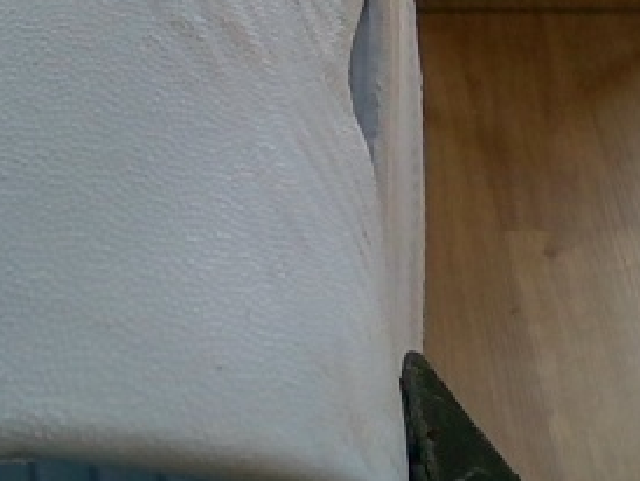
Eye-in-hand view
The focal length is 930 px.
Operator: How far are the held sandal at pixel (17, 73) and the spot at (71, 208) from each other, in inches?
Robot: 0.5 in
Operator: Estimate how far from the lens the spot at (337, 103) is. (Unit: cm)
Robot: 8.1 cm
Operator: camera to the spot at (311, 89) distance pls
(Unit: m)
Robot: 0.078 m
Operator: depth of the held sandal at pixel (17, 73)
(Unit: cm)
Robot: 6.8 cm
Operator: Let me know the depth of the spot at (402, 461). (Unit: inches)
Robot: 3.0 in
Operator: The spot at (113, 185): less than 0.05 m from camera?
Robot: nope
